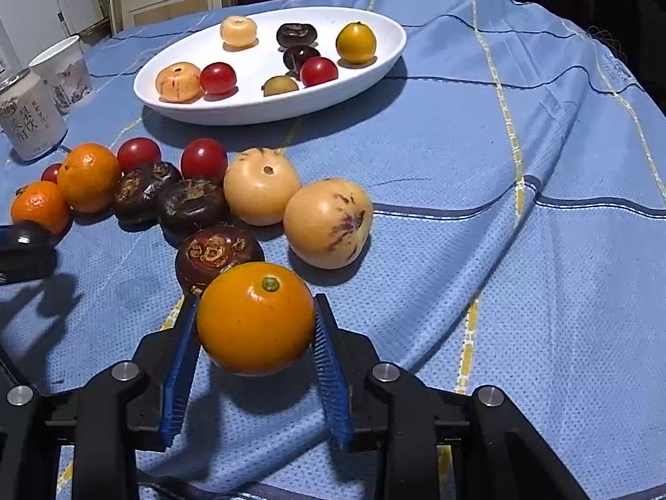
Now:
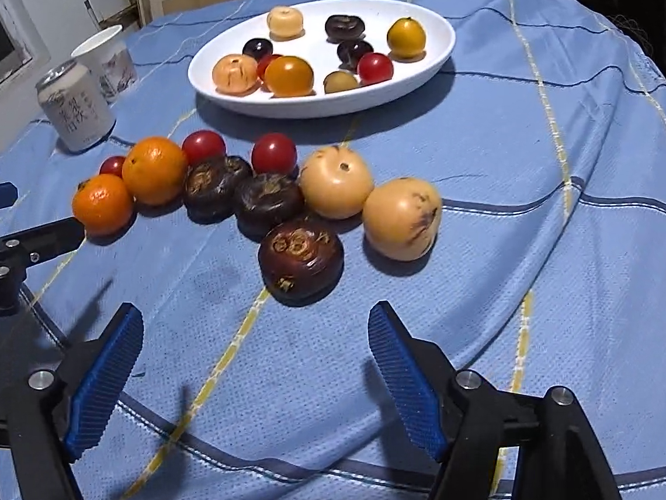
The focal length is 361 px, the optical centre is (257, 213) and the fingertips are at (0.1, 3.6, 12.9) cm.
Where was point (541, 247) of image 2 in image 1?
[486, 252]
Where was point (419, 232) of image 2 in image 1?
[341, 236]
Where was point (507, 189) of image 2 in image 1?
[455, 192]
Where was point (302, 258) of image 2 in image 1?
[215, 265]
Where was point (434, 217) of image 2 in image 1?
[363, 221]
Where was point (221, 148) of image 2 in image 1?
[156, 155]
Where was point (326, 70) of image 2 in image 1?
[267, 76]
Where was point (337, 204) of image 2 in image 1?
[261, 209]
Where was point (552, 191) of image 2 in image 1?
[504, 192]
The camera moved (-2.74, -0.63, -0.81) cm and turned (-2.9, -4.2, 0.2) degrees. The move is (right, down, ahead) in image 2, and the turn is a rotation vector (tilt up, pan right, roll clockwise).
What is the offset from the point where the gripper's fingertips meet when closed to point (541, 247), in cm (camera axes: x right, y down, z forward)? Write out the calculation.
Match in image 1: (486, 252)
Lens distortion: too large to triangulate
Depth ≈ 13.1 cm
Right of the camera ≈ 13.5 cm
Down from the camera ≈ 1.6 cm
Offset = (right, down, depth) - fingertips = (13.5, 1.6, 13.1) - (0.1, 3.6, 12.9) = (13.4, -2.0, 0.2) cm
Between the fingers? no
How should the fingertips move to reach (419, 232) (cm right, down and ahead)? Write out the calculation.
Match in image 1: (341, 236)
Lens distortion: too large to triangulate
Depth ≈ 14.8 cm
Right of the camera ≈ 7.2 cm
Down from the camera ≈ 0.9 cm
Offset = (right, down, depth) - fingertips = (7.2, 0.9, 14.8) - (0.1, 3.6, 12.9) = (7.1, -2.7, 1.9) cm
Between the fingers? no
